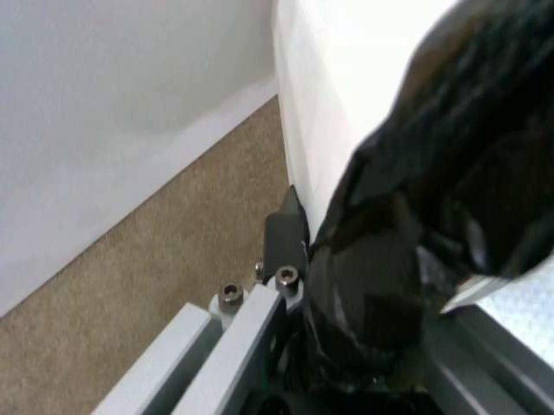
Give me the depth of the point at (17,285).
287 mm.
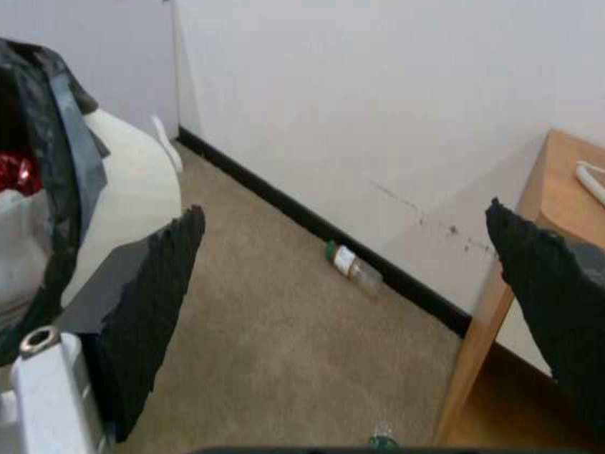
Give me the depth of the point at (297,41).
850 mm.
